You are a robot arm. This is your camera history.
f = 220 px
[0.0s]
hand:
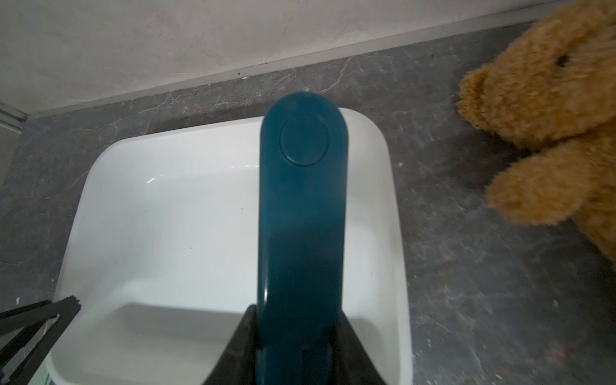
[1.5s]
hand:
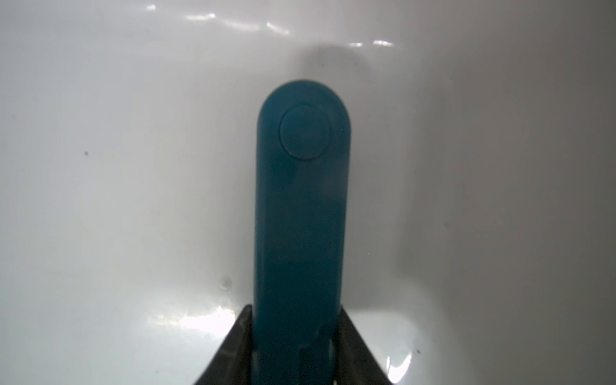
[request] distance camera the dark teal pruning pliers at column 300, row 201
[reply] About 6.7 centimeters
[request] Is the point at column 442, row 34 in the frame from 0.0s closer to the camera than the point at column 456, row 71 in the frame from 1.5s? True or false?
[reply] False
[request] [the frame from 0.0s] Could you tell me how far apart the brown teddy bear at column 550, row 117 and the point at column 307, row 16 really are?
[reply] About 27.3 centimeters
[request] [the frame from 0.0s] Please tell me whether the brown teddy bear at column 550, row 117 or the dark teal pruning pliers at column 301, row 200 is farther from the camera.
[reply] The brown teddy bear
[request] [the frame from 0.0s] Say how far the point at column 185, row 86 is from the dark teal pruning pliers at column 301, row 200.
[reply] About 39.3 centimeters
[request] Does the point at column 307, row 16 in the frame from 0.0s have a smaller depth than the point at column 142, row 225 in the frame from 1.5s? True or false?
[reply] False
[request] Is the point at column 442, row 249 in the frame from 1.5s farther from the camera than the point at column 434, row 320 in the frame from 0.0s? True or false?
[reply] False
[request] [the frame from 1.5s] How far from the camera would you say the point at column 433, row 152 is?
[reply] About 9.1 centimeters
